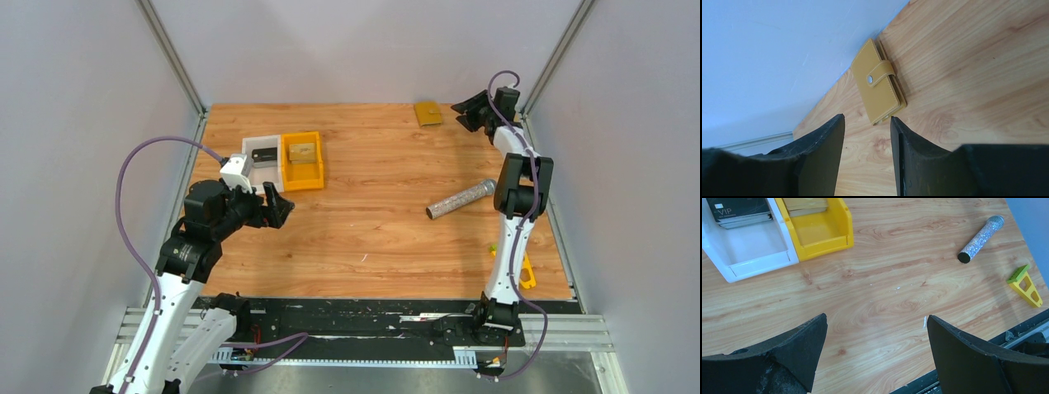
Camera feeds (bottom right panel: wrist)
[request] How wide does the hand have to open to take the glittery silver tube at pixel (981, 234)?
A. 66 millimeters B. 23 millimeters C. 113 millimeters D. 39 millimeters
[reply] D
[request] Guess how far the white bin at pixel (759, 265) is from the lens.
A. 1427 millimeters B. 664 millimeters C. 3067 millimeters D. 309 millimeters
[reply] D
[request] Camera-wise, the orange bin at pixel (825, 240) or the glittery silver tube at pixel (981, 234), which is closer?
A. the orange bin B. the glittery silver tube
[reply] A
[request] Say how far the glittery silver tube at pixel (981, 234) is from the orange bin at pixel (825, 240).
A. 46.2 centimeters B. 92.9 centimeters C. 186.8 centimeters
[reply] A
